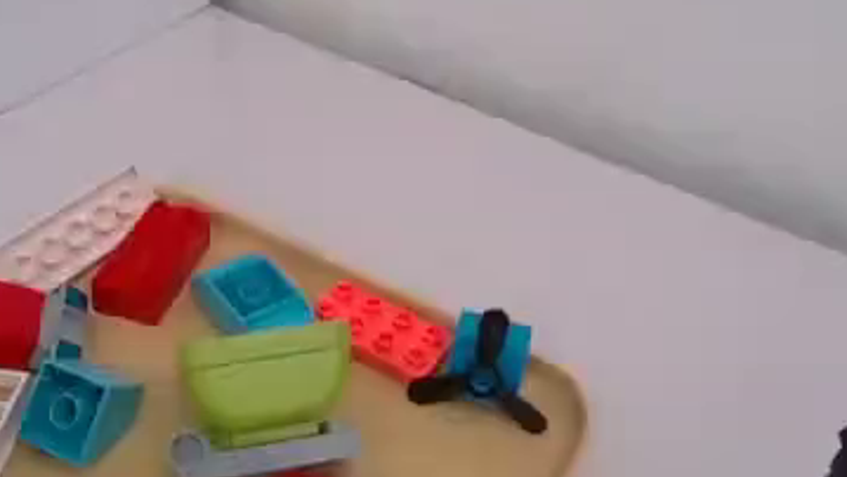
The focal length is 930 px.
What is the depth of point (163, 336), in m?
0.419
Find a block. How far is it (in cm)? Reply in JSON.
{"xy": [138, 279], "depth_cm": 42.2}
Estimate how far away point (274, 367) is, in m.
0.333
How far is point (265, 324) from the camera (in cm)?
40.6
